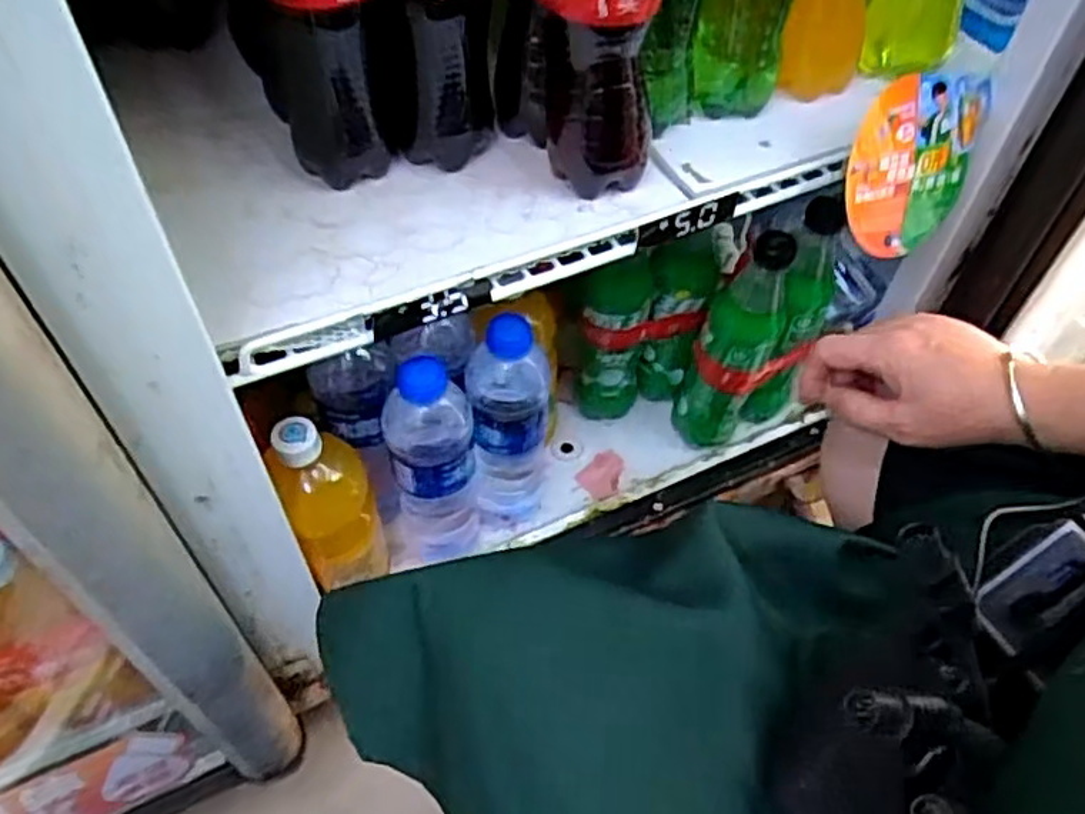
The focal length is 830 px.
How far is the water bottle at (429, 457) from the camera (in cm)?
63.7
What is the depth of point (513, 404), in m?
0.633
